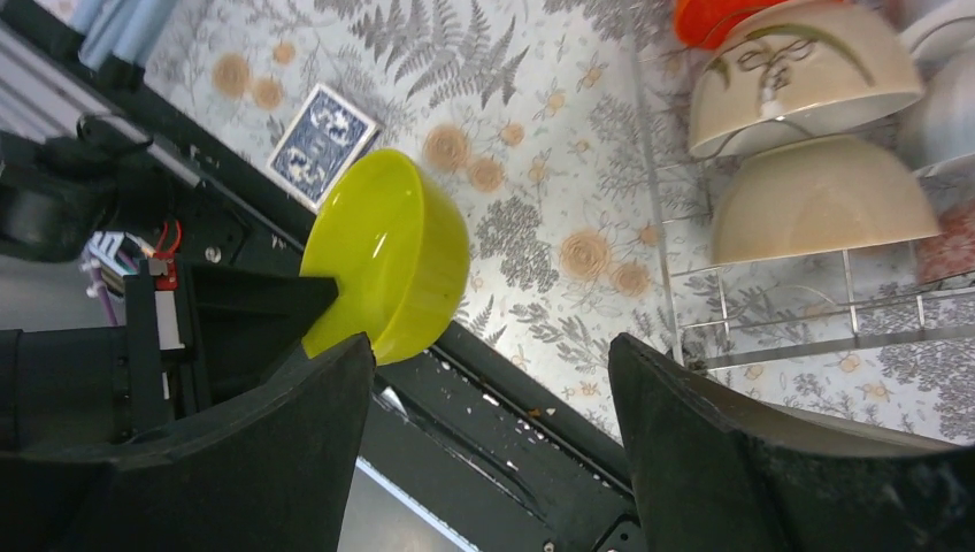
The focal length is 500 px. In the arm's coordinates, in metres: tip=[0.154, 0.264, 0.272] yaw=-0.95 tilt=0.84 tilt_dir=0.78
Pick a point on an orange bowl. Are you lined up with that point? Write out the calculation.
Orange bowl: pixel (696, 25)
Spot straight below the gripper: (552, 287)
Offset right in the picture ≈ 0.097 m
Offset up in the picture ≈ 0.169 m
Picture right, in the arm's axes = (cos(yaw), sin(yaw)) = (cos(-0.95), sin(-0.95)) = (0.582, -0.813)
Picture up, in the arm's axes = (-sin(yaw), cos(yaw)) = (0.813, 0.582)
Move = offset right × picture right + offset up × picture up = 0.097 × (0.582, -0.813) + 0.169 × (0.813, 0.582) = (0.194, 0.019) m
Target = tip + move = (0.154, 0.264) + (0.194, 0.019) = (0.348, 0.283) m
Distance to move = √(0.194² + 0.019²) = 0.195 m
Lined up (within 0.02 m)? 0.195 ≥ 0.02, so no
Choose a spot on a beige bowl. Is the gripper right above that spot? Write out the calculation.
Beige bowl: pixel (823, 194)
Spot straight below the gripper: (552, 287)
Offset right in the picture ≈ 0.148 m
Offset up in the picture ≈ 0.055 m
Picture right, in the arm's axes = (cos(yaw), sin(yaw)) = (cos(-0.95), sin(-0.95)) = (0.582, -0.813)
Picture up, in the arm's axes = (-sin(yaw), cos(yaw)) = (0.813, 0.582)
Move = offset right × picture right + offset up × picture up = 0.148 × (0.582, -0.813) + 0.055 × (0.813, 0.582) = (0.131, -0.088) m
Target = tip + move = (0.154, 0.264) + (0.131, -0.088) = (0.285, 0.176) m
Distance to move = √(0.131² + (-0.088)²) = 0.158 m
Lined up (within 0.02 m)? 0.158 ≥ 0.02, so no
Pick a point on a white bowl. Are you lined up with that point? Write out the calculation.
White bowl: pixel (936, 138)
Spot straight below the gripper: (552, 287)
Offset right in the picture ≈ 0.215 m
Offset up in the picture ≈ 0.087 m
Picture right, in the arm's axes = (cos(yaw), sin(yaw)) = (cos(-0.95), sin(-0.95)) = (0.582, -0.813)
Picture up, in the arm's axes = (-sin(yaw), cos(yaw)) = (0.813, 0.582)
Move = offset right × picture right + offset up × picture up = 0.215 × (0.582, -0.813) + 0.087 × (0.813, 0.582) = (0.196, -0.124) m
Target = tip + move = (0.154, 0.264) + (0.196, -0.124) = (0.350, 0.140) m
Distance to move = √(0.196² + (-0.124)²) = 0.232 m
Lined up (within 0.02 m)? 0.232 ≥ 0.02, so no
